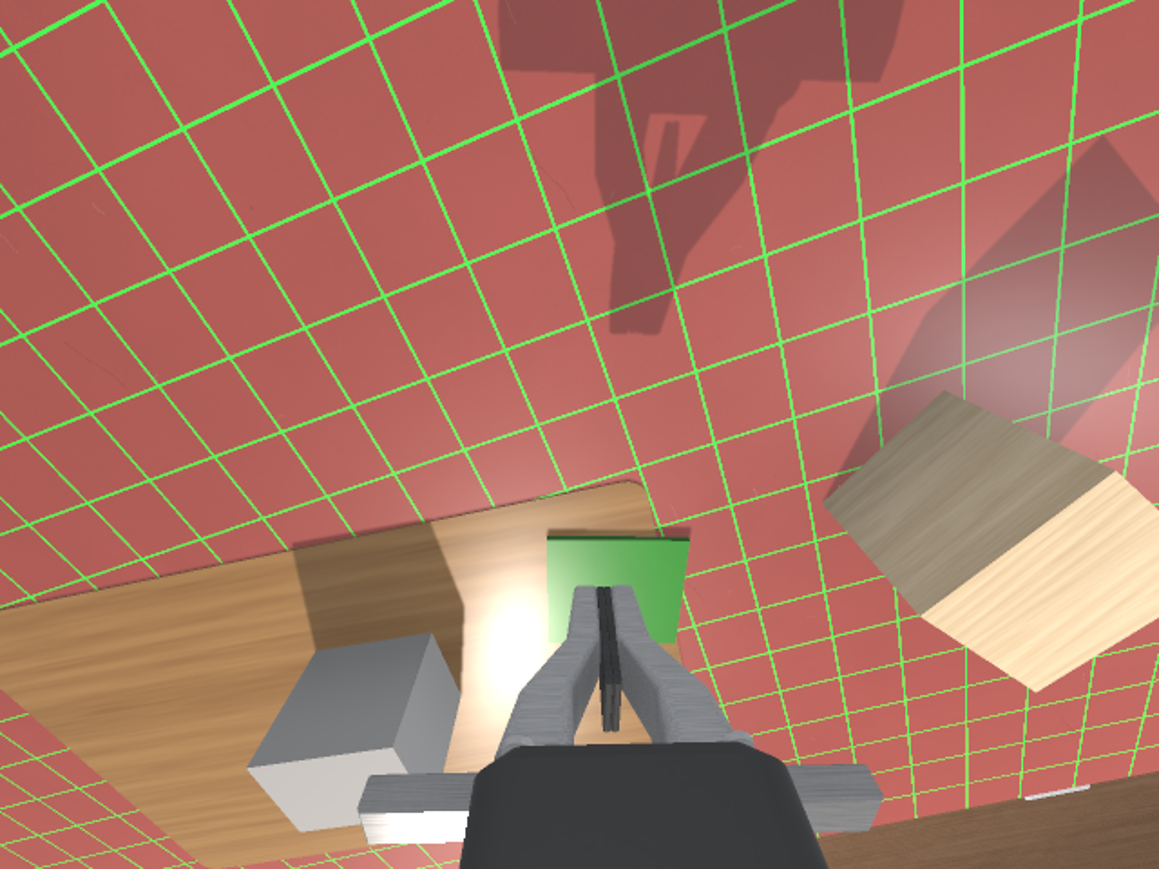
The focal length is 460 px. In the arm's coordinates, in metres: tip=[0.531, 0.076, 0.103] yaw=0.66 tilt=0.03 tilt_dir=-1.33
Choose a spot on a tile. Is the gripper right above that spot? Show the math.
Tile: at (618, 563)
Going straight down, the gripper lands at: (594, 499)
Gap right in the picture: about 0.010 m
Gap up in the picture: about -0.028 m
Picture right, in the arm's axes = (cos(yaw), sin(yaw)) = (cos(0.66), sin(0.66)) = (0.790, 0.613)
Picture up, in the arm's axes = (-sin(yaw), cos(yaw)) = (-0.613, 0.790)
Move = gap right * picture right + gap up * picture up = 0.010 * (0.790, 0.613) + (-0.028) * (-0.613, 0.790) = (0.025, -0.016) m
Goal = tip + move = (0.531, 0.076) + (0.025, -0.016) = (0.556, 0.060) m
Length of the move = sqrt(0.025^2 + (-0.016)^2) = 0.030 m
Lined up (within 0.02 m)? 0.030 >= 0.02, so no
